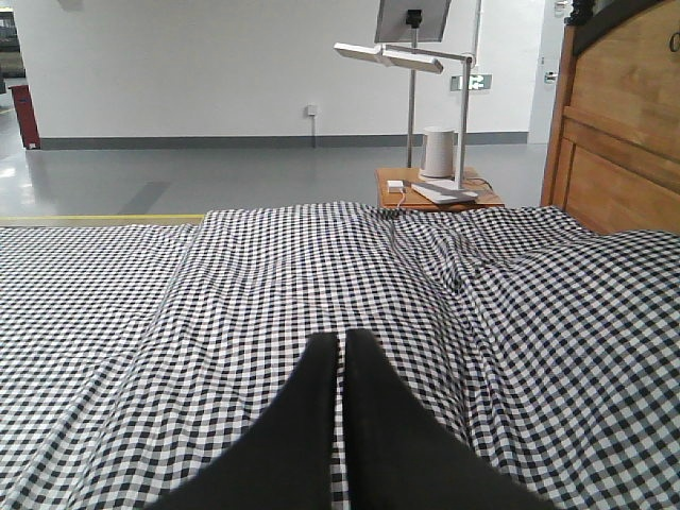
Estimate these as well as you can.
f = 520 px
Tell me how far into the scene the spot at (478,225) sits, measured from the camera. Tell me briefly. That's 1.39 meters.
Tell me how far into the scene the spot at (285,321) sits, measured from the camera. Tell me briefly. That's 0.87 meters.
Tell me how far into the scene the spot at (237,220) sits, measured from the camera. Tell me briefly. That's 1.37 meters.
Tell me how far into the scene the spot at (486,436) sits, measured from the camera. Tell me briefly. That's 0.72 meters.
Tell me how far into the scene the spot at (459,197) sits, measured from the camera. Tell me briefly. That's 1.70 meters.
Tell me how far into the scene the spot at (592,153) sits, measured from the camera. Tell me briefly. That's 1.30 meters.
